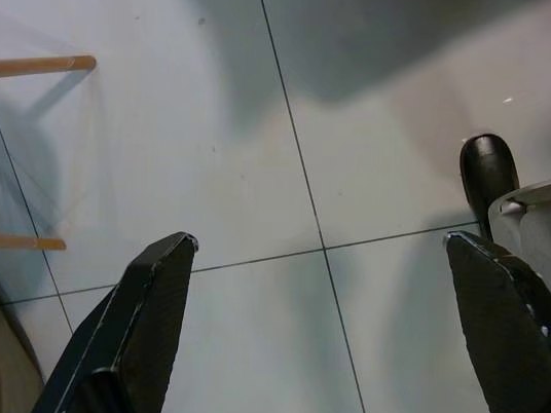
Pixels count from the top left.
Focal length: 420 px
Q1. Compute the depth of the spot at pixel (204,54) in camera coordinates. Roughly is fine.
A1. Depth: 682 mm.

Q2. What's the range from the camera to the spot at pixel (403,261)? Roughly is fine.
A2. Close to 646 mm.

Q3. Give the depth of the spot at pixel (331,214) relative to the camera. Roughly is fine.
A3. It's about 663 mm away.

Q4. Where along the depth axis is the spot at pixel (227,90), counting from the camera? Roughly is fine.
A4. 681 mm from the camera.

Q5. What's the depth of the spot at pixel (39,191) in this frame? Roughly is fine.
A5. 859 mm.

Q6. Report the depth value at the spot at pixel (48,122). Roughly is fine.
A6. 824 mm, roughly.

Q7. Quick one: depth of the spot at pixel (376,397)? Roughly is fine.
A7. 717 mm.

